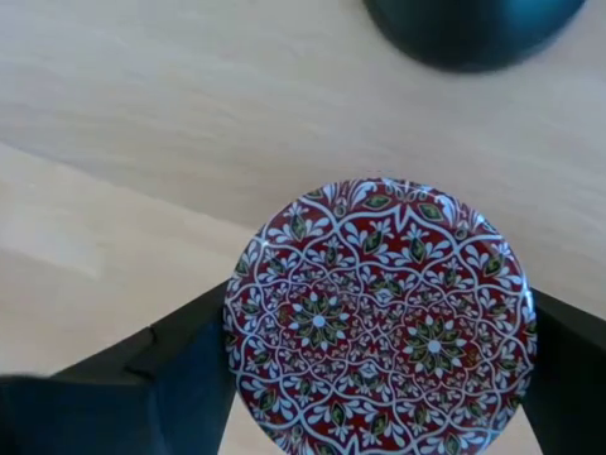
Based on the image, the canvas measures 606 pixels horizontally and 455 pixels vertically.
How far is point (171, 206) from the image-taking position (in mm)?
299

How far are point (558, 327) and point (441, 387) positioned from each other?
25 mm

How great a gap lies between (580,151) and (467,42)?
0.330ft

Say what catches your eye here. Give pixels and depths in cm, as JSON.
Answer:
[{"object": "small round holder", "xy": [379, 315], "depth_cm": 8.1}]

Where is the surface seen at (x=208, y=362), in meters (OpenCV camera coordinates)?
(-0.017, 0.025, 0.078)

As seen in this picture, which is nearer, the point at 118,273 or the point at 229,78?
the point at 229,78

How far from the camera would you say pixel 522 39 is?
24.5cm

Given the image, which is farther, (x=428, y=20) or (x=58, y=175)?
(x=58, y=175)

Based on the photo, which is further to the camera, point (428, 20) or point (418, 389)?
point (428, 20)

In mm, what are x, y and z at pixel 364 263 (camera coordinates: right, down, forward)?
(12, 7, 81)

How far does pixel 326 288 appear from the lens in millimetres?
82

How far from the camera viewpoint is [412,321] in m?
0.080

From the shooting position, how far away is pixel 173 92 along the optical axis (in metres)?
0.288

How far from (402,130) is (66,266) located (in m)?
0.263

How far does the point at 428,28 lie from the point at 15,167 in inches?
12.05

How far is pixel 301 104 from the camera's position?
0.275 meters

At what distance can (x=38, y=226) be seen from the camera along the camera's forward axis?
0.318m

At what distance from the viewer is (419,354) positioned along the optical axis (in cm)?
8.0
